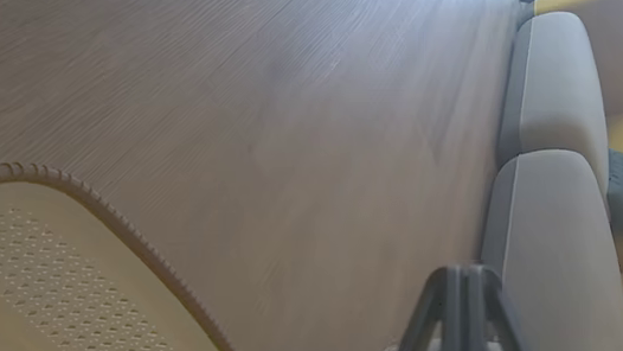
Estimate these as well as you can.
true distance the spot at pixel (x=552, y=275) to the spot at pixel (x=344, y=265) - 61.3 cm
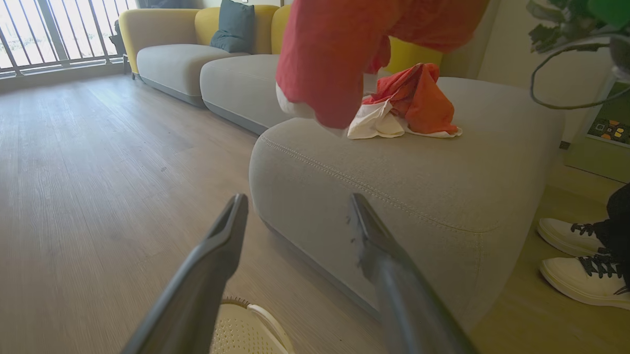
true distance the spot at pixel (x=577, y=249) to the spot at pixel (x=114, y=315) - 128.0 cm
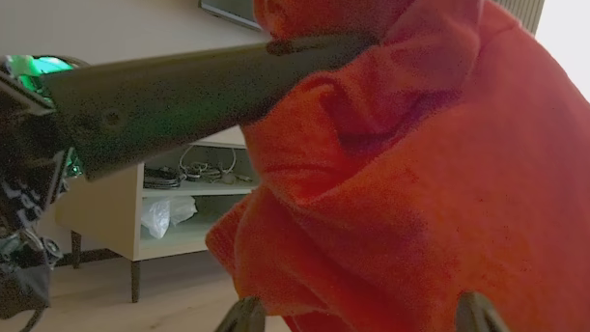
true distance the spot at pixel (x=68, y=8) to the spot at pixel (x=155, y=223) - 65.9 cm
